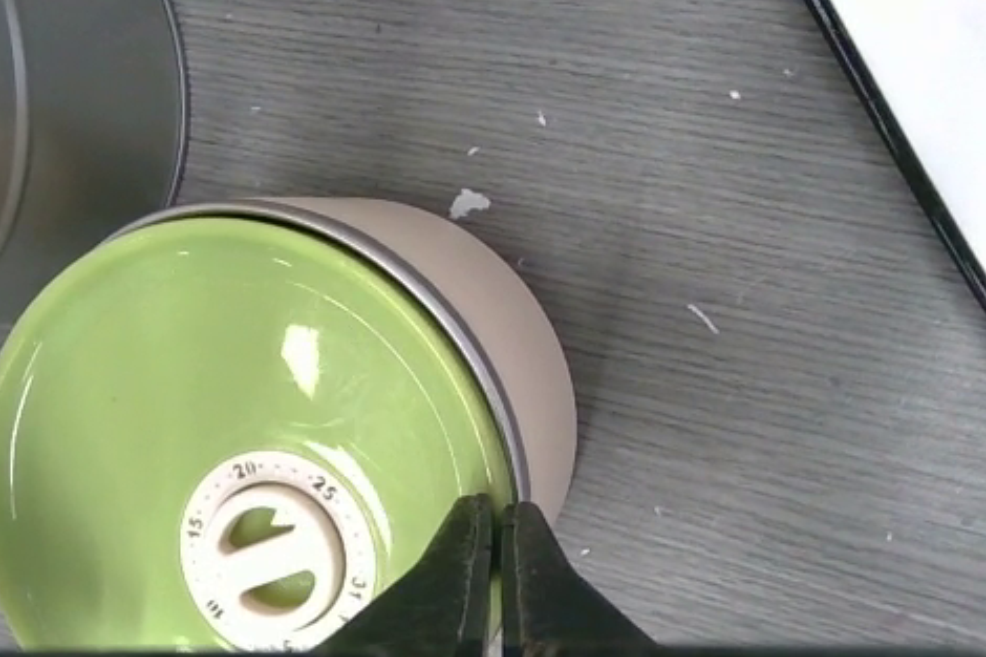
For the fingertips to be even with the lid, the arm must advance 0.020 m.
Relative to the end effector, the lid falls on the left.
